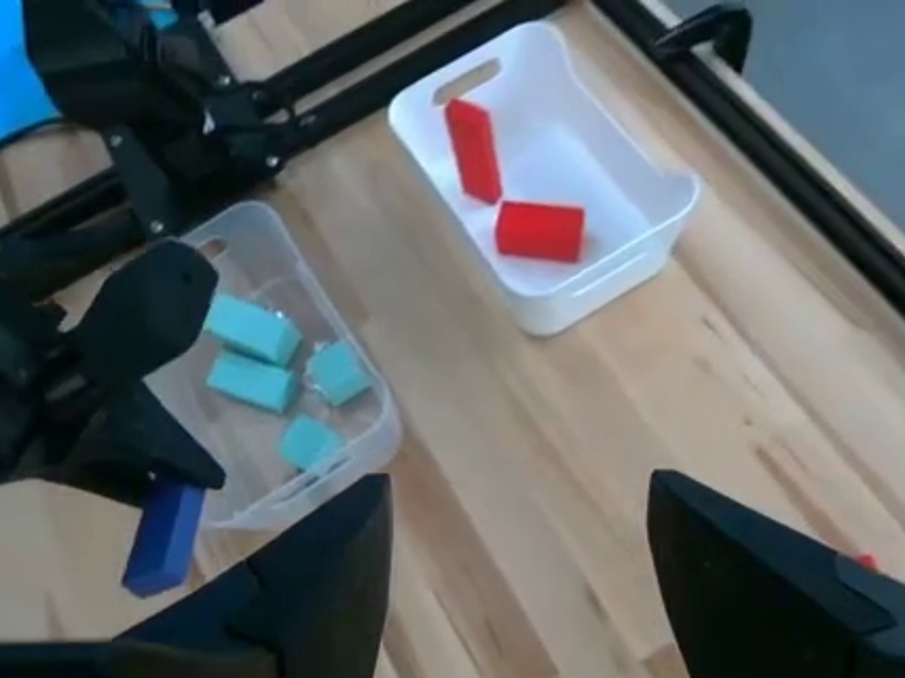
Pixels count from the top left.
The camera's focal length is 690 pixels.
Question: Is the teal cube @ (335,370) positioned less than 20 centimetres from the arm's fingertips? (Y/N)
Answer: N

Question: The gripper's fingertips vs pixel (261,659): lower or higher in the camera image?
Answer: higher

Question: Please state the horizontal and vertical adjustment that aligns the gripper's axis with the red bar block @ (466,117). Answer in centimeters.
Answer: left 0.9; up 6.1

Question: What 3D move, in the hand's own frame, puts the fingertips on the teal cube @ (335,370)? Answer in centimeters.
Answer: left 9.9; down 10.1; forward 34.6

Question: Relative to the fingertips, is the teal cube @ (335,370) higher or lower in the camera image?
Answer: higher

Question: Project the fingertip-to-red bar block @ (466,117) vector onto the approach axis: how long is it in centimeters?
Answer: 39.4

